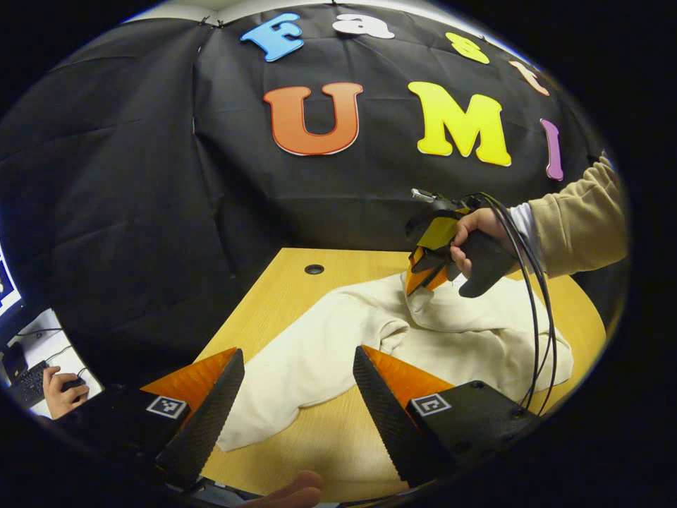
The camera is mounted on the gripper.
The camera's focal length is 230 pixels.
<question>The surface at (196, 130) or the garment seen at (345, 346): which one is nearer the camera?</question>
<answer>The garment seen at (345, 346)</answer>
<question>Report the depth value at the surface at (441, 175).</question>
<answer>59.5 cm</answer>
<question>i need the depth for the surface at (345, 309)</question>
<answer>41.9 cm</answer>
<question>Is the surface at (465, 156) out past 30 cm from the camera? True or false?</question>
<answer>True</answer>
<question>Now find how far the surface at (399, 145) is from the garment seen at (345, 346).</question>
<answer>60.3 cm</answer>
